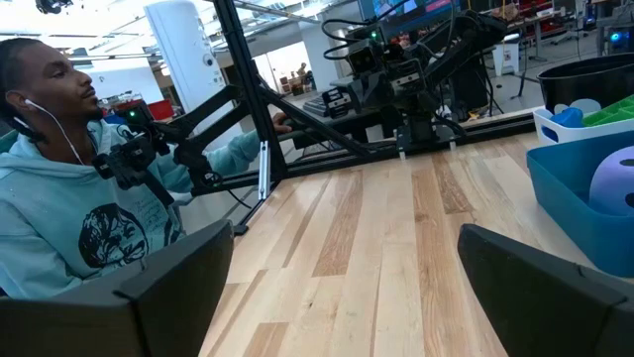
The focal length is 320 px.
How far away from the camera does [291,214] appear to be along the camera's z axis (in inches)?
24.11

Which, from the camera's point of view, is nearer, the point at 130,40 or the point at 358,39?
the point at 358,39

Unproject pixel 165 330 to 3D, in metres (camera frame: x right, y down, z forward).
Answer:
(-0.033, 0.033, 0.069)

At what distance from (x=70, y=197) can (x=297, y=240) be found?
47.5 centimetres

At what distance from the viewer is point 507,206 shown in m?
0.439

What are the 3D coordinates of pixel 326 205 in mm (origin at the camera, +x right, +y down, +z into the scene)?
(18, 47, 607)

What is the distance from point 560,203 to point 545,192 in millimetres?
45

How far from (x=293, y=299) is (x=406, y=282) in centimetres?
13.4

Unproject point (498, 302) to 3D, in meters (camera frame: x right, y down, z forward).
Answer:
(0.050, 0.033, 0.087)

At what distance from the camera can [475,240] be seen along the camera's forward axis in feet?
0.322

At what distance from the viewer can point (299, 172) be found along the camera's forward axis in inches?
32.08

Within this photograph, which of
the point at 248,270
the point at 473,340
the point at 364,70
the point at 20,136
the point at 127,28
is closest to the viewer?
the point at 473,340

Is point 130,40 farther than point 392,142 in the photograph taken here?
Yes

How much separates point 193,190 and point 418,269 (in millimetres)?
716

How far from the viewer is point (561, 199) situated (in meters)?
0.335

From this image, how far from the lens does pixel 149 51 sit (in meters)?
4.101

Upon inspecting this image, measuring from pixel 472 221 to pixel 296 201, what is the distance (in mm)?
341

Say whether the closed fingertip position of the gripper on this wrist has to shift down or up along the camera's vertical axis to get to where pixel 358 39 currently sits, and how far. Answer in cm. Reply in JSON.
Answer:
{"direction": "up", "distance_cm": 28.6}

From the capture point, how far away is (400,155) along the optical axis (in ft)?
2.366

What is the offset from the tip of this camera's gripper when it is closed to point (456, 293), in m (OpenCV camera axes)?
(0.130, 0.095, 0.215)

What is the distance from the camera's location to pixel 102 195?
2.218 feet

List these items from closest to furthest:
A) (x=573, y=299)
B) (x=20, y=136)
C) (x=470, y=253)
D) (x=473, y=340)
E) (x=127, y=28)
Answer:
(x=573, y=299)
(x=470, y=253)
(x=473, y=340)
(x=20, y=136)
(x=127, y=28)

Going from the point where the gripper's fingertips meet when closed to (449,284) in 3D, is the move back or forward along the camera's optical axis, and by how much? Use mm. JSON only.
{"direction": "forward", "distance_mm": 229}

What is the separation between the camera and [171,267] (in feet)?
0.235

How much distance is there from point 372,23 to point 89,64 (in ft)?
14.493

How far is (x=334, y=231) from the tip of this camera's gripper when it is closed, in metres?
0.403

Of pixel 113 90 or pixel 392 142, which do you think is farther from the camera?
pixel 113 90
